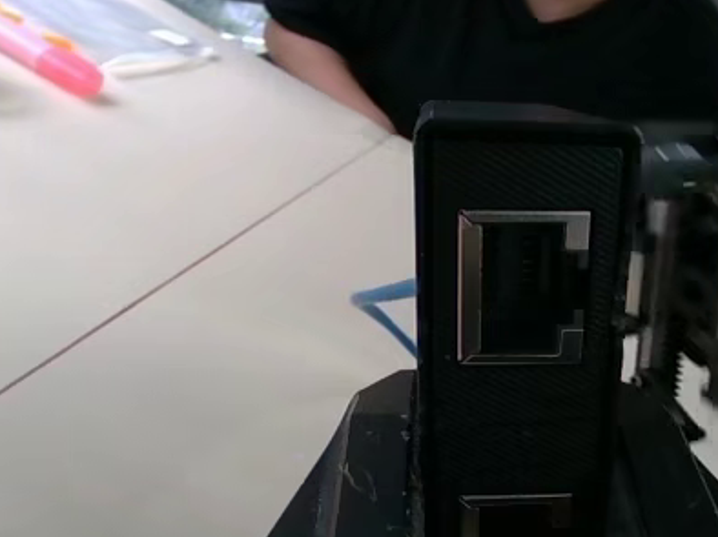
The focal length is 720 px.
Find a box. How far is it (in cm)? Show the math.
Pixel: (525, 394)
Edges: (418, 383), (618, 383)
Size in the image = 618 - 418 = 200 px
Physical size ≈ 2.0 cm
Distance from the camera = focal length · physical size / size in the image = 720 · 2.0 / 200 = 7.2 cm
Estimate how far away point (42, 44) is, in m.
0.428
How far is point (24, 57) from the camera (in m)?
0.421
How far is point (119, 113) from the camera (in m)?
0.437
